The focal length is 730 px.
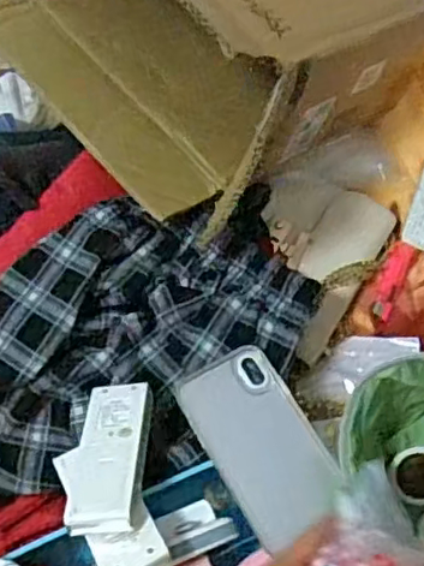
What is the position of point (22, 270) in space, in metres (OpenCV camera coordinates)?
(-0.153, -0.010, 0.604)

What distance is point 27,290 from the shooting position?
596 millimetres

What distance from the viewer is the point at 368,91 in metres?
0.680

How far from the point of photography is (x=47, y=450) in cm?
58.9

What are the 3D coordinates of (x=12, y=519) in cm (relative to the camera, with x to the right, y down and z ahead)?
(-14.9, 17.7, 56.0)

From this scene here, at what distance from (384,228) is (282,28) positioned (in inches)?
9.68

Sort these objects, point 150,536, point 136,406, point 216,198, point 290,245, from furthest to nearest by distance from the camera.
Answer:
point 290,245, point 216,198, point 136,406, point 150,536

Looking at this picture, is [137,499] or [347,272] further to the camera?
[347,272]

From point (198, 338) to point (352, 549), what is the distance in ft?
0.783

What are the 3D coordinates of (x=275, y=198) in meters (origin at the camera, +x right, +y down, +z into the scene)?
(0.061, -0.080, 0.699)

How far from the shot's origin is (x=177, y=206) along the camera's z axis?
61.7cm

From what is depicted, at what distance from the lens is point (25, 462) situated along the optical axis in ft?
1.921

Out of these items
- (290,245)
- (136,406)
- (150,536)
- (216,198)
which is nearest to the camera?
(150,536)

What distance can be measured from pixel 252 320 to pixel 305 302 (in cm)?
4.8

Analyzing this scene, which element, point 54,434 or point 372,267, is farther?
point 372,267

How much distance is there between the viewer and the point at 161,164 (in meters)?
0.638

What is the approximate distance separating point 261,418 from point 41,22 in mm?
414

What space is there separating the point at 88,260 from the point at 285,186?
21.2 centimetres

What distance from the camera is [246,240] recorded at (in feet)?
2.098

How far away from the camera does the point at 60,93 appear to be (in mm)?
636

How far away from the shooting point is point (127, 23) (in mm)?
731

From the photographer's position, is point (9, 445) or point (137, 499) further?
point (9, 445)

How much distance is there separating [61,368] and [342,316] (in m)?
0.265
